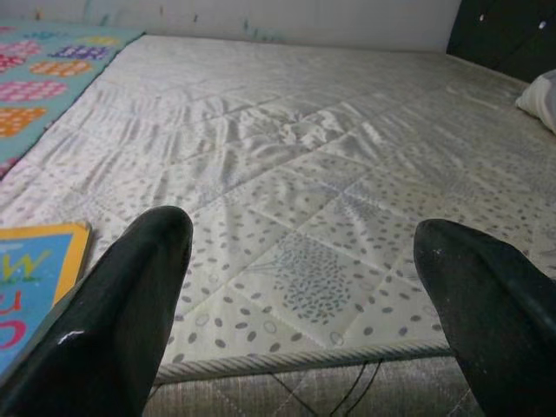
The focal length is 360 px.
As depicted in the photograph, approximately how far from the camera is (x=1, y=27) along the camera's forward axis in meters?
1.04

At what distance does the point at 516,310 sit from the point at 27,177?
0.48 metres

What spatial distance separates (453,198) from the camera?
1.446 ft

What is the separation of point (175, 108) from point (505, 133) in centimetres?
63.0

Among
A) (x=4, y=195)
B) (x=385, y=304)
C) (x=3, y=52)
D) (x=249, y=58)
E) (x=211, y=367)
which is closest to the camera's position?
(x=211, y=367)

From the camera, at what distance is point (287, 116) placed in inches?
25.57

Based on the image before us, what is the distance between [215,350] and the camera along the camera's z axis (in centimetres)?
24.0

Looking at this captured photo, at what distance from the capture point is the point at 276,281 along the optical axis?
297mm

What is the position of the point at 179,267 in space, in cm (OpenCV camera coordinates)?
(-2.7, 1.5, 9.2)

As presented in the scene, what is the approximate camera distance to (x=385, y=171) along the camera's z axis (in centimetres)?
49.0

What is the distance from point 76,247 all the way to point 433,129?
0.62 metres

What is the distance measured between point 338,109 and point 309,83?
7.97 inches

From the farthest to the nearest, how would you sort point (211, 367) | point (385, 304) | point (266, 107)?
point (266, 107), point (385, 304), point (211, 367)

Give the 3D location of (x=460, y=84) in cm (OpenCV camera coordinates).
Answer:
(52.6, -36.6, 104.2)

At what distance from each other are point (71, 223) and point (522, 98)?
38.40 inches

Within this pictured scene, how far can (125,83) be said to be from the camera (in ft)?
2.42

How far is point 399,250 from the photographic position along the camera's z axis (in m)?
0.34

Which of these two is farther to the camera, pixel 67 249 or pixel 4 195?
pixel 4 195

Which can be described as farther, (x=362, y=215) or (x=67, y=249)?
(x=362, y=215)

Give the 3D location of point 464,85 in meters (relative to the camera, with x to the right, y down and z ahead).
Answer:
(0.533, -0.361, 1.035)

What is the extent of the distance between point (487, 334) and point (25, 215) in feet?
1.32

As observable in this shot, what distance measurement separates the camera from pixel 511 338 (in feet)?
0.21

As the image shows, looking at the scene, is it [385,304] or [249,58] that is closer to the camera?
[385,304]
